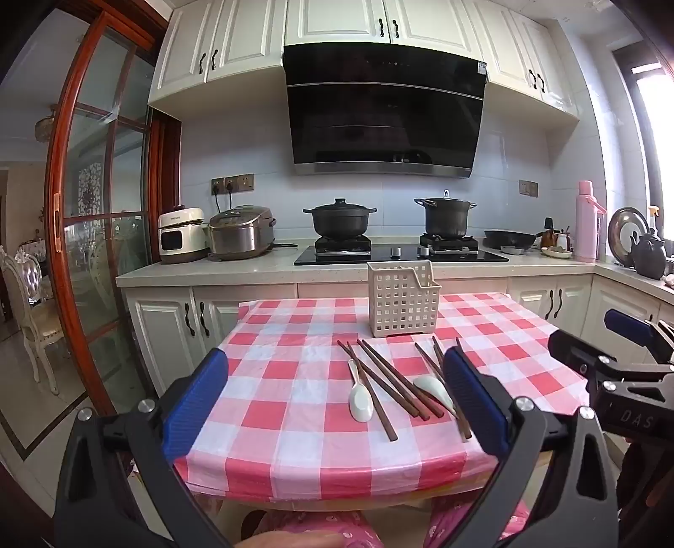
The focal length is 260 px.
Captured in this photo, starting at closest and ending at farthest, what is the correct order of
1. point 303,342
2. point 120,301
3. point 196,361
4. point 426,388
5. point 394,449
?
point 394,449, point 426,388, point 303,342, point 196,361, point 120,301

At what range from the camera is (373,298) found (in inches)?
20.24

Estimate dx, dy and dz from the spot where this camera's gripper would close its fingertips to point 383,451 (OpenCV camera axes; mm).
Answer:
(55, 166, 118)

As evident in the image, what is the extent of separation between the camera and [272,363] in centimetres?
44.7

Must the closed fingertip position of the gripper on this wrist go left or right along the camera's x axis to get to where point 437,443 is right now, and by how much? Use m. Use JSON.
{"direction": "right", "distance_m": 0.121}

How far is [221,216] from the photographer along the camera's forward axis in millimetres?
988

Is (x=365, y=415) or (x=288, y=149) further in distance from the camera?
(x=288, y=149)

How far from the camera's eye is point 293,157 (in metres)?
1.123

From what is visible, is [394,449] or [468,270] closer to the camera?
[394,449]

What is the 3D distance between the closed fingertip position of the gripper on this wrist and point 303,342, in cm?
41.3

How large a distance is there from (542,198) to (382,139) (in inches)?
45.60

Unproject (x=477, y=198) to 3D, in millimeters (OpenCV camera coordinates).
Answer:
(800, -446, 1274)

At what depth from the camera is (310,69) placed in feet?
2.693

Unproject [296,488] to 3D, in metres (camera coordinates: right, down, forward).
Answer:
(-0.044, 0.236, 0.218)

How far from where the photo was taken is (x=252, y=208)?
107.6 centimetres

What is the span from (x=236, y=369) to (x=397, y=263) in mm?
404

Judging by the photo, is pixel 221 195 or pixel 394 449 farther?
pixel 221 195

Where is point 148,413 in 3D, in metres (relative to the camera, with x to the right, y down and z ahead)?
(-0.062, 0.045, 0.061)

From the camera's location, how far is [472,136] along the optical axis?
1.005 metres

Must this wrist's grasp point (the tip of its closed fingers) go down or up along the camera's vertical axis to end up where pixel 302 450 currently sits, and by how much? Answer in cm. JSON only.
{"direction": "down", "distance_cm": 16.8}

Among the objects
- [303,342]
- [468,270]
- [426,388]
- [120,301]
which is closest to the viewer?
[426,388]

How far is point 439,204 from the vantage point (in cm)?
96.1

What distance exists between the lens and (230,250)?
3.193ft

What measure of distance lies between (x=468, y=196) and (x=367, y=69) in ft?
2.831

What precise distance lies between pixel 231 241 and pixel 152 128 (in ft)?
3.150

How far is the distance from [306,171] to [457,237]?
75.8 cm

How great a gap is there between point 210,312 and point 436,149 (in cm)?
120.4
